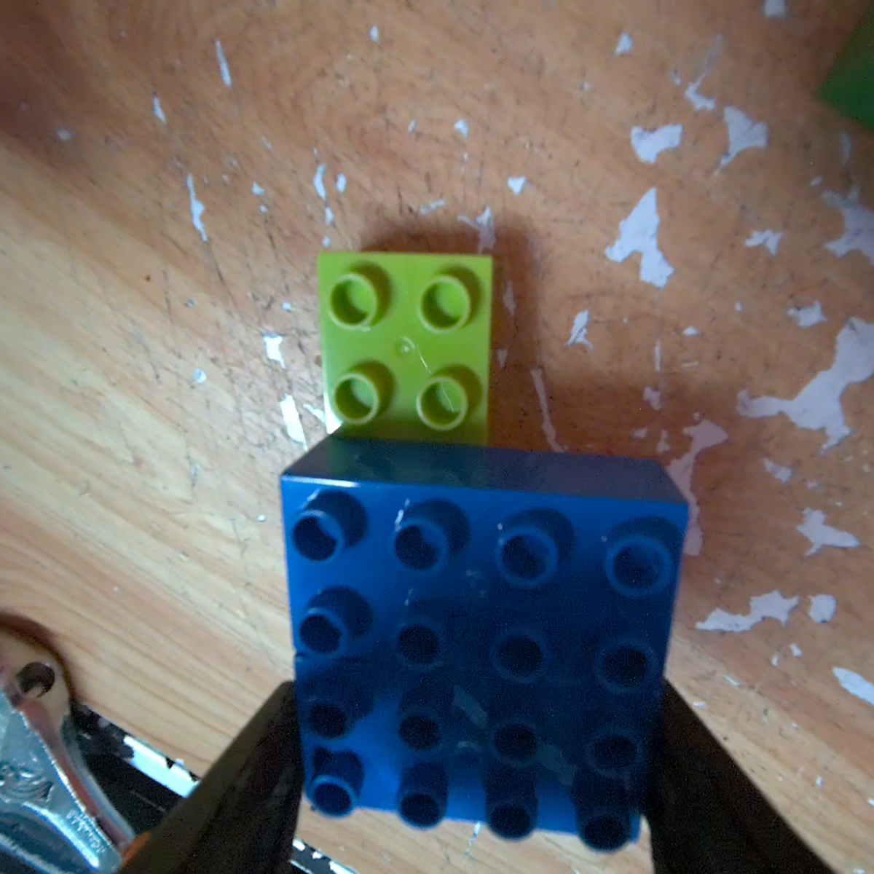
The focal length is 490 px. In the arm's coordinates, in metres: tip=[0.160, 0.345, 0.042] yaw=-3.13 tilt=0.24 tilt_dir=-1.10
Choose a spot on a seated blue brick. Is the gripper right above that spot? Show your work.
Seated blue brick: at (482, 569)
Going straight down, the gripper lands at: (479, 707)
Error right in the picture ≈ 0.001 m
Error up in the picture ≈ 0.033 m
Picture right, in the arm's axes = (cos(yaw), sin(yaw)) = (cos(-3.13), sin(-3.13)) = (-1.000, -0.012)
Picture up, in the arm's axes = (-sin(yaw), cos(yaw)) = (0.012, -1.000)
Move = error right * picture right + error up * picture up = 0.001 * (-1.000, -0.012) + 0.033 * (0.012, -1.000) = (-0.001, -0.033) m
New position = tip + move = (0.160, 0.345) + (-0.001, -0.033) = (0.159, 0.312) m
Distance to move = sqrt((-0.001)^2 + (-0.033)^2) = 0.033 m
Lined up (within 0.02 m)? 0.033 >= 0.02, so no
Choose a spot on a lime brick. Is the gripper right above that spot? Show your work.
Lime brick: at (404, 307)
Going straight down, the gripper lands at: (479, 707)
Error right in the picture ≈ -0.015 m
Error up in the picture ≈ 0.070 m
Picture right, in the arm's axes = (cos(yaw), sin(yaw)) = (cos(-3.13), sin(-3.13)) = (-1.000, -0.012)
Picture up, in the arm's axes = (-sin(yaw), cos(yaw)) = (0.012, -1.000)
Move = error right * picture right + error up * picture up = -0.015 * (-1.000, -0.012) + 0.070 * (0.012, -1.000) = (0.016, -0.070) m
New position = tip + move = (0.160, 0.345) + (0.016, -0.070) = (0.176, 0.275) m
Distance to move = sqrt(0.016^2 + (-0.070)^2) = 0.072 m
Lined up (within 0.02 m)? 0.072 >= 0.02, so no
